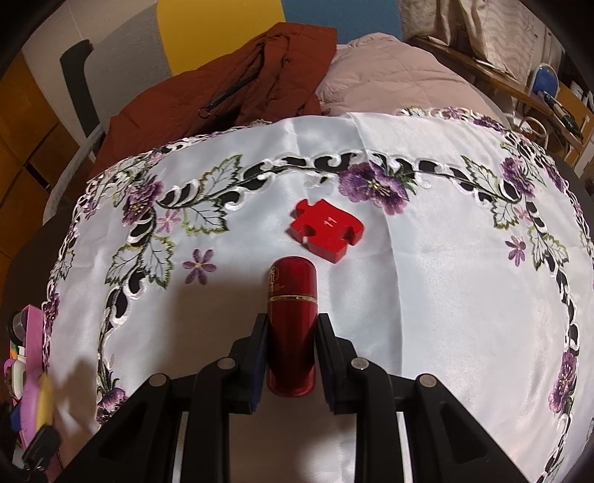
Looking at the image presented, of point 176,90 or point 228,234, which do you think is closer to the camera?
point 228,234

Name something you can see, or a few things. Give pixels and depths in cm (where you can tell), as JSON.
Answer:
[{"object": "pink tray", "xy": [32, 334]}, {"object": "red tube", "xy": [292, 323], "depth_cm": 10.6}, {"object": "cloth", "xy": [446, 279], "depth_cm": 12.9}, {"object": "rust jacket", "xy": [238, 89], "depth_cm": 38.2}]

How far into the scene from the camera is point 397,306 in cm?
12.6

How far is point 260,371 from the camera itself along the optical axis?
84mm

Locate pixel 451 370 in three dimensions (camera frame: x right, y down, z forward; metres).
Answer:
(0.099, 0.069, 0.103)

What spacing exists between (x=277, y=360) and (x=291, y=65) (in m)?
0.463

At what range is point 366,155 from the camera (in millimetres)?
185

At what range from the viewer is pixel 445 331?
115mm

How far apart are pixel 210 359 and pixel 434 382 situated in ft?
0.404

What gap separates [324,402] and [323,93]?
1.518 ft

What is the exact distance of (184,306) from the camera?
0.473 feet

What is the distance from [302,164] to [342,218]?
2.91 inches

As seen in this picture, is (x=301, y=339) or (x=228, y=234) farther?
(x=228, y=234)

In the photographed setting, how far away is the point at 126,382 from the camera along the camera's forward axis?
11.9cm

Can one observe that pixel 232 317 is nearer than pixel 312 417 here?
No

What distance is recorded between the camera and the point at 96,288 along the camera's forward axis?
16.6 cm

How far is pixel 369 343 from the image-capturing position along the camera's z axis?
0.120m

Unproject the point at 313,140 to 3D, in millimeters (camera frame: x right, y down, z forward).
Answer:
(22, -118, 203)
